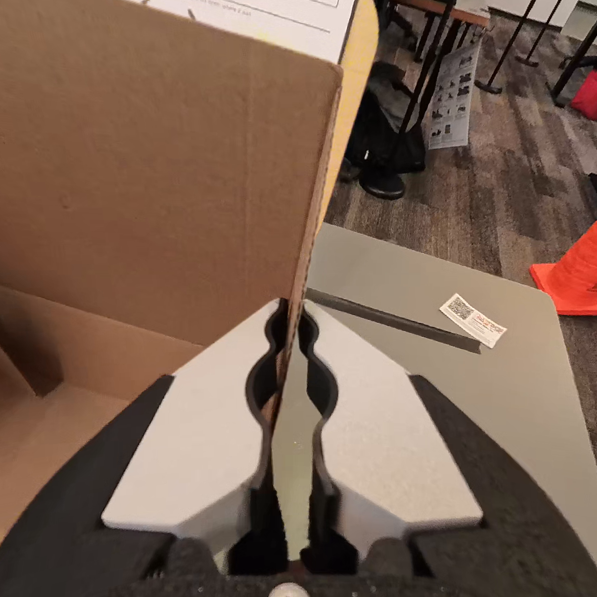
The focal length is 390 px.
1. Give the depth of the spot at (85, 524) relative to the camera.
5.9cm
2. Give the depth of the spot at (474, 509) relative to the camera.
6.2cm
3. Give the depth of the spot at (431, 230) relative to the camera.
192.2cm
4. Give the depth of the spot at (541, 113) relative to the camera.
336.0cm
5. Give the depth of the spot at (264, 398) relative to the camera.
10.3cm
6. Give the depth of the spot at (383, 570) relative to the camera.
5.2cm
